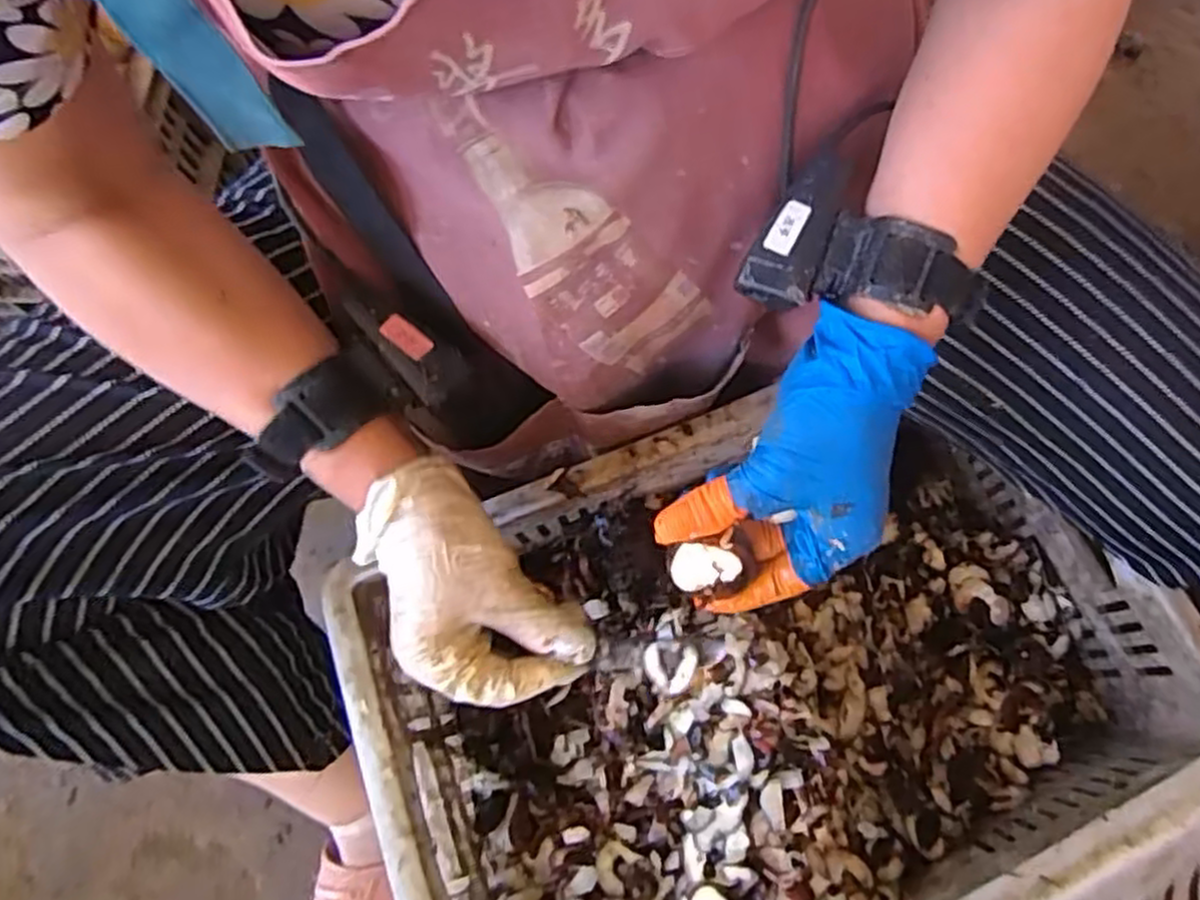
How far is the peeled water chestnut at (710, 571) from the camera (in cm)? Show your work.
Edge pixels: (668, 568), (743, 568)
Physical span ≈ 3.4 cm
Apparent span = 743 − 668 = 75 px
Focal length ≈ 770 px
Distance = focal length × physical span ÷ apparent span = 770 × 3.4 ÷ 75 = 34.9 cm
